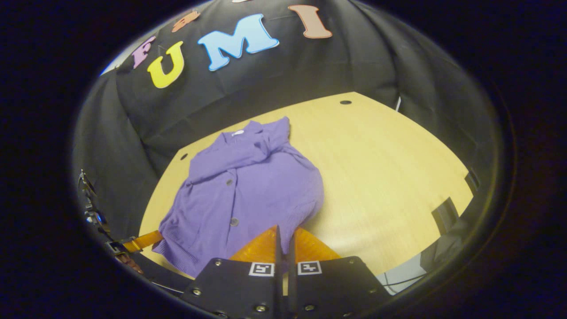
the point at (341, 246) distance from lens:
18.0 cm
the point at (355, 231) distance from viewpoint:
19.2 cm
the point at (208, 203) depth estimate:
31.7 cm
the point at (381, 84) distance from lens:
51.4 cm
the point at (258, 123) observed depth:
55.3 cm
the point at (280, 210) / the point at (208, 203) distance:
19.7 cm
depth at the point at (280, 210):
26.2 cm
